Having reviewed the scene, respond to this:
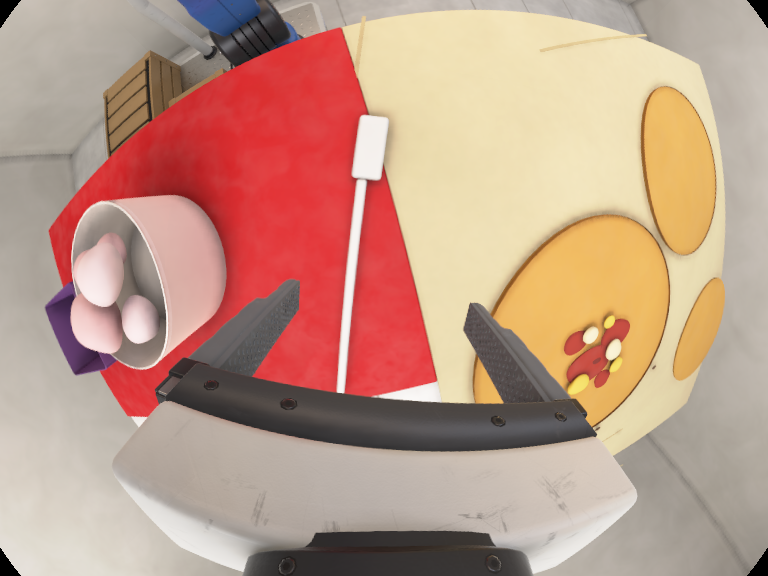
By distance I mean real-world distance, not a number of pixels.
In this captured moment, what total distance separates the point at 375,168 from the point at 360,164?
2.0 cm

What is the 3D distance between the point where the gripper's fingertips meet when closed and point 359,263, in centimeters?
19.6

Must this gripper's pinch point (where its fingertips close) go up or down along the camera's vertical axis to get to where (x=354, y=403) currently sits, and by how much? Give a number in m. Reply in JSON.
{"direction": "down", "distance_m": 0.018}

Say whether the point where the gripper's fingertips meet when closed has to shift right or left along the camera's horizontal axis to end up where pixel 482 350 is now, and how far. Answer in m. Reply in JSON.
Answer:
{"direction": "right", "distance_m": 0.063}

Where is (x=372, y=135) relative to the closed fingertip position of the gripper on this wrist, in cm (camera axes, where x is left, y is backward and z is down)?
(1.5, -12.1, -21.4)

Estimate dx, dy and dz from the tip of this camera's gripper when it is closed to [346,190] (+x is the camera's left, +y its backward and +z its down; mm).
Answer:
(51, -155, -147)

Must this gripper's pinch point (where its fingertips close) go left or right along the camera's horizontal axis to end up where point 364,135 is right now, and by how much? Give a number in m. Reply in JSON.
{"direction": "left", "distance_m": 0.026}

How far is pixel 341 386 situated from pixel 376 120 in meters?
0.411

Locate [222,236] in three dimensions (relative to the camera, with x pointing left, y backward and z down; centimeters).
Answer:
(25.0, -37.8, -8.0)

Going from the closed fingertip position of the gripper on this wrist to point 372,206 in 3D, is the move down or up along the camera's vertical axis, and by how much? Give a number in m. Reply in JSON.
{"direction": "up", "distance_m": 0.125}

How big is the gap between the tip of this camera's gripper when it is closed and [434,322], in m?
0.236

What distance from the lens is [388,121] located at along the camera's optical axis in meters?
0.325

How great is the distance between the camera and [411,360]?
44.5 cm

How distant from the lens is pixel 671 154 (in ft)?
1.015

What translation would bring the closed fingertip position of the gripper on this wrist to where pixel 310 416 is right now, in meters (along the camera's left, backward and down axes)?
(0.019, 0.144, 0.019)

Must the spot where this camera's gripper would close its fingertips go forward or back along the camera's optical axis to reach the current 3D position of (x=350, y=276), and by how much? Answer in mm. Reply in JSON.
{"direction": "forward", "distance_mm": 182}

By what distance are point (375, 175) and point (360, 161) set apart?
1.09 inches

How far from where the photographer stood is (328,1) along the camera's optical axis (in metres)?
0.757

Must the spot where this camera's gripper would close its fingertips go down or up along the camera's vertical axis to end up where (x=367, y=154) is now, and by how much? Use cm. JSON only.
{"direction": "up", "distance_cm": 18.8}

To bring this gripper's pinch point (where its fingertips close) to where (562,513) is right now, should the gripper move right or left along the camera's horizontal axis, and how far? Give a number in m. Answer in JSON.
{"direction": "right", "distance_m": 0.038}
